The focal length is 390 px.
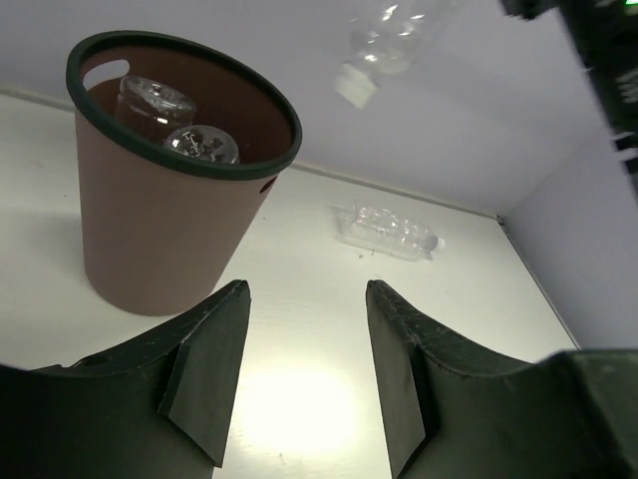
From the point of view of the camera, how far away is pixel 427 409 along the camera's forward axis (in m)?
0.07

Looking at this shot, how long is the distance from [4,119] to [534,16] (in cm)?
65.1

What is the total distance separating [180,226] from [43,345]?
19.6 centimetres

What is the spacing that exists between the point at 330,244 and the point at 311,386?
257mm

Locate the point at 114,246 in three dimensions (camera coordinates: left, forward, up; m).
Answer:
(0.191, 0.357, -0.002)

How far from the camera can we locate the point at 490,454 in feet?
0.16

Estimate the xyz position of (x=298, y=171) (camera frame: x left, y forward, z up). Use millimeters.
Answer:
(46, 769, 146)

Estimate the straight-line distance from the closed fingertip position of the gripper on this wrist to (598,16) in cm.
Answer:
23.1

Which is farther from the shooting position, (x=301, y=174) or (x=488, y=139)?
(x=488, y=139)

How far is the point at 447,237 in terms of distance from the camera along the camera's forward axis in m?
0.86

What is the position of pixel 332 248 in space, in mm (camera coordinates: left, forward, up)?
(-18, 658, -6)

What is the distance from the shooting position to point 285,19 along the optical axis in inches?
23.73

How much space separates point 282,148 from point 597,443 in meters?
0.36

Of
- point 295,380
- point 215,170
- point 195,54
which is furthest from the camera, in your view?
point 295,380

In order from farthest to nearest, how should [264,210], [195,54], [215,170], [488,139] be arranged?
[488,139], [264,210], [195,54], [215,170]

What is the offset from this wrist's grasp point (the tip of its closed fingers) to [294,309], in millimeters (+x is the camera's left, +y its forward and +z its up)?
(32, 391, -73)

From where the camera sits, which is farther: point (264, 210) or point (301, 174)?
point (301, 174)

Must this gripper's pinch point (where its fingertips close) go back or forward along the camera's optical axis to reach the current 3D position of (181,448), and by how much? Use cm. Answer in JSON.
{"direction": "back", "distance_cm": 6.8}

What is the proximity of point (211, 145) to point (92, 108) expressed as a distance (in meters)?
0.09

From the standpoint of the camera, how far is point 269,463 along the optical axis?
15.66 inches

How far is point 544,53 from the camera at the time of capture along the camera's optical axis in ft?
2.38

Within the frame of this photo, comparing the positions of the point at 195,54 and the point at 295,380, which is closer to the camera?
the point at 195,54

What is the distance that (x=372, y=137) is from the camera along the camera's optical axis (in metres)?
0.80

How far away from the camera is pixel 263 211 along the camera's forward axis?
64.6 cm

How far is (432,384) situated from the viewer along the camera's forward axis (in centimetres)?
6.4

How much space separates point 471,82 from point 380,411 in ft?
2.03

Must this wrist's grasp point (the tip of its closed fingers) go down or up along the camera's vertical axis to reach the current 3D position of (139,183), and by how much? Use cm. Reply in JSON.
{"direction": "up", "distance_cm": 6.3}
